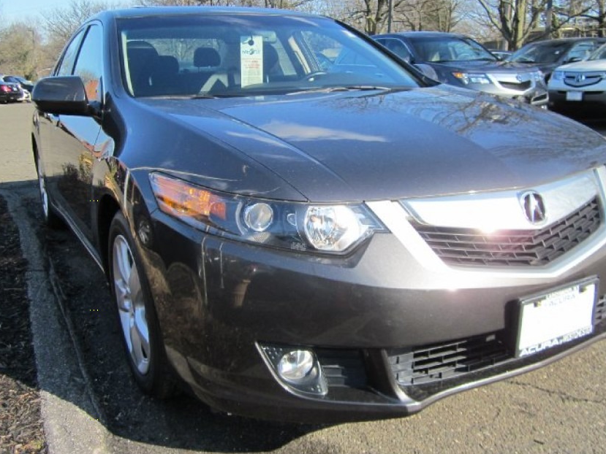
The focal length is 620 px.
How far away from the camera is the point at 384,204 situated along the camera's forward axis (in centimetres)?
186

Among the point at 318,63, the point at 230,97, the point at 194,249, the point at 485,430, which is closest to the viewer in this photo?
the point at 194,249

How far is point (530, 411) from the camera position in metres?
2.37

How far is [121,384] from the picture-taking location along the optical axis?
267 centimetres

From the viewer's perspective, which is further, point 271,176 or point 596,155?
point 596,155

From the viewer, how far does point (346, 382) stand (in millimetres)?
1910

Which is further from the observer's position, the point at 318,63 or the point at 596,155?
the point at 318,63

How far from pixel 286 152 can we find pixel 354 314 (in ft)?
1.95

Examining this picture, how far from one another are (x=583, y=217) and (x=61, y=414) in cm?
205

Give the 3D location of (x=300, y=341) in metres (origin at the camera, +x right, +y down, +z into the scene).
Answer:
(-0.01, 0.34, 1.83)

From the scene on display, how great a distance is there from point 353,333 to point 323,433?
2.18 feet

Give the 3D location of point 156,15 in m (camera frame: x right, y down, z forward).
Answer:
(-0.80, -1.15, 3.41)

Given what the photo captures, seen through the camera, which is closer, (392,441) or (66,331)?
(392,441)

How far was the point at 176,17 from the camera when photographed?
11.2ft

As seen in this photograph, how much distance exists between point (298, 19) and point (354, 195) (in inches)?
89.2

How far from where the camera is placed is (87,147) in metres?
3.07

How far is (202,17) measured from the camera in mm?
3469

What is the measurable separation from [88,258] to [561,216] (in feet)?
10.8

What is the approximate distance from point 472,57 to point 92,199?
9.10m

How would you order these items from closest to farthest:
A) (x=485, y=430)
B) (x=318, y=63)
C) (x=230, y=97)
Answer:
(x=485, y=430) → (x=230, y=97) → (x=318, y=63)

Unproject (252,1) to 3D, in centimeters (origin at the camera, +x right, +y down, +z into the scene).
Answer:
(-265, -1190, 3288)

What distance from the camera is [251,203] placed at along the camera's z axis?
1879 mm

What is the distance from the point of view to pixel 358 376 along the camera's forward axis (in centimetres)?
191
